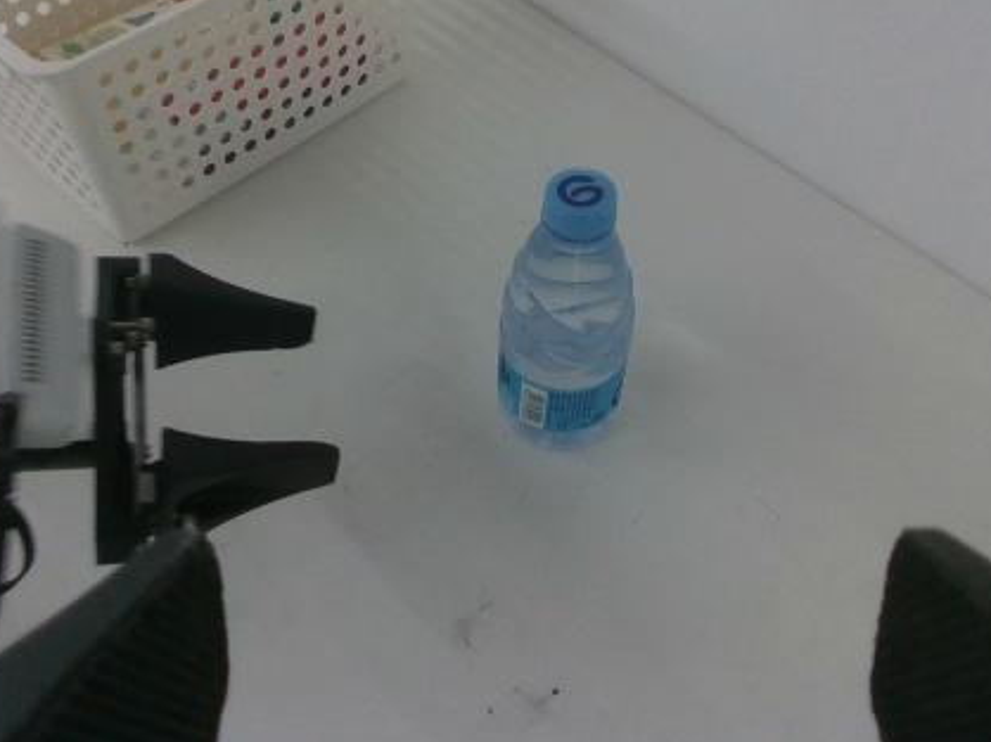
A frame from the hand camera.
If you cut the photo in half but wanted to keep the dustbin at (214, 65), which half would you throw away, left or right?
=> right
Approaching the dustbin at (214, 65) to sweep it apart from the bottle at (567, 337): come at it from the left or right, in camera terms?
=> right
